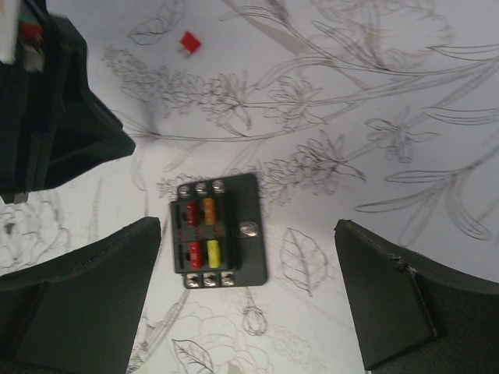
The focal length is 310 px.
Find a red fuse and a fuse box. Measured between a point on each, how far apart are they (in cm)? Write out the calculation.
Red fuse: pixel (195, 251), depth ≈ 22.2 cm
Fuse box: pixel (217, 233), depth ≈ 22.6 cm
Difference in the image plane ≈ 2.0 cm
Depth difference = 22.6 − 22.2 = 0.4 cm
Total distance = √(difference in the image plane² + depth difference²) = √(2.0² + 0.4²) = 2.0 cm
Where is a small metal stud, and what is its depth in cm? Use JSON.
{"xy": [248, 229], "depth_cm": 23.6}
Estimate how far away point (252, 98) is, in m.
0.250
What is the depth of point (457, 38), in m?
0.207
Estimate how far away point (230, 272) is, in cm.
23.7
